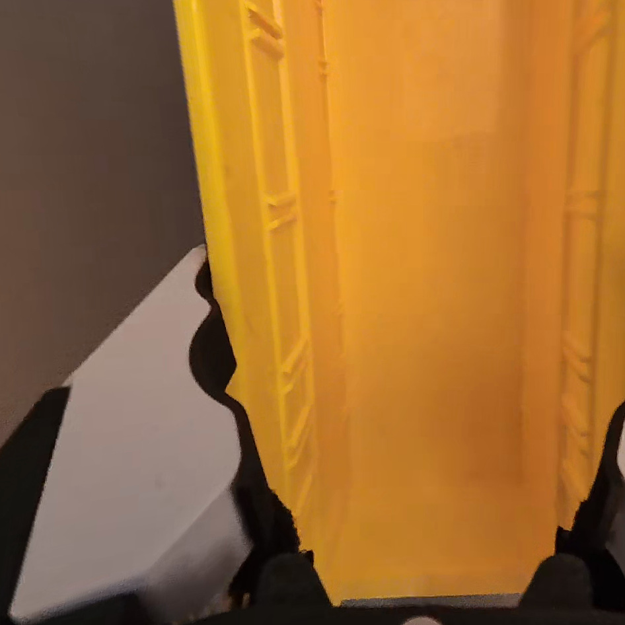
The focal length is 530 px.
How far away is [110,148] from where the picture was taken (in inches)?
11.26

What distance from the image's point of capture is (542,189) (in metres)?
0.17

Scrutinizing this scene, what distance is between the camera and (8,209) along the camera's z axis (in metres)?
0.30

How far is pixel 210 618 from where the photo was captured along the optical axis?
2.32 inches

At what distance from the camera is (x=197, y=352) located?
0.10 metres

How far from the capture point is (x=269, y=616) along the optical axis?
0.06 metres
